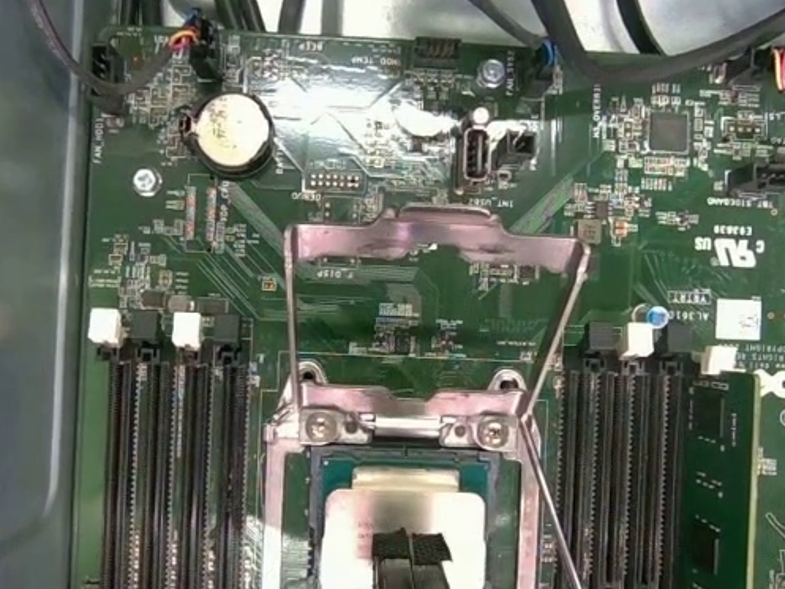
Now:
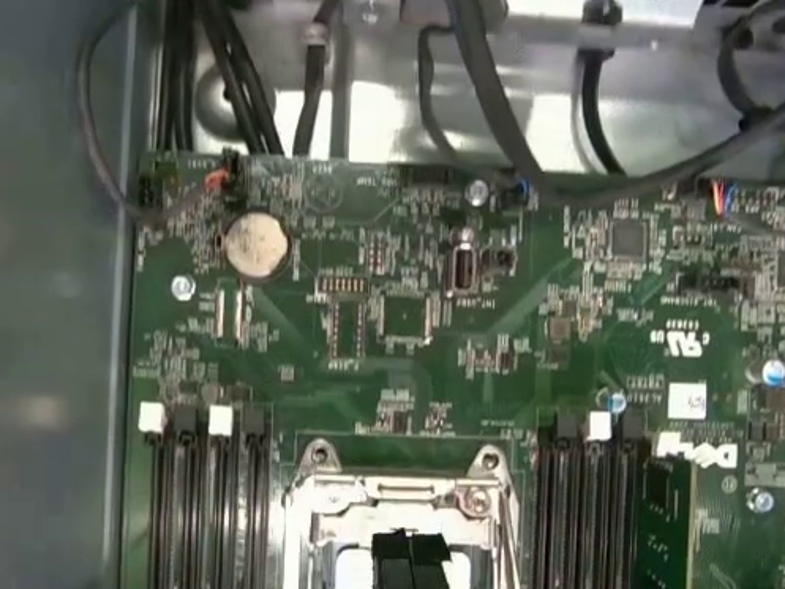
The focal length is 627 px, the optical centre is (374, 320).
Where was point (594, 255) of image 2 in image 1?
[629, 148]
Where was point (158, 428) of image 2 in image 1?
[113, 340]
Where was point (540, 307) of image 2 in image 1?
[566, 208]
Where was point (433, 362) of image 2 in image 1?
[440, 271]
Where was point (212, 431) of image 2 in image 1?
[177, 343]
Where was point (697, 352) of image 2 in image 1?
[750, 263]
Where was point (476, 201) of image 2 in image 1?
[490, 84]
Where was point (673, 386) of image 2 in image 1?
[722, 302]
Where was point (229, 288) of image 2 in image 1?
[202, 183]
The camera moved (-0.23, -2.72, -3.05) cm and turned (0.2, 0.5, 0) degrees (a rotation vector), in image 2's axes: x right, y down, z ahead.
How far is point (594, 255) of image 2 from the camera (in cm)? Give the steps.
In image 1: (629, 148)
Lens distortion: small
Corrected for the turn = (629, 148) rotated by (-0.2, -0.5, 0) degrees = (622, 151)
Shift in y = 151 - 255 = -104 px
Pixels from centre = 151 - 320 = -169 px
Depth = (focal length * move down - pixels from centre * move ahead) / shift = (627 * (-2.72) - (-169) * (-3.05)) / (-104) = (-1705.44 - 515.45) / (-104) = -2220.89 / (-104) = 21.4 cm
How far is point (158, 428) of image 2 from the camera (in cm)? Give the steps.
In image 1: (113, 340)
Lens distortion: small
Corrected for the turn = (113, 340) rotated by (-0.2, -0.5, 0) degrees = (107, 342)
Shift in y = 342 - 428 = -86 px
Pixels from centre = 342 - 320 = 22 px
Depth = (focal length * move down - pixels from centre * move ahead) / shift = (627 * (-2.72) - 22 * (-3.05)) / (-86) = (-1705.44 - (-67.1)) / (-86) = -1638.34 / (-86) = 19.1 cm
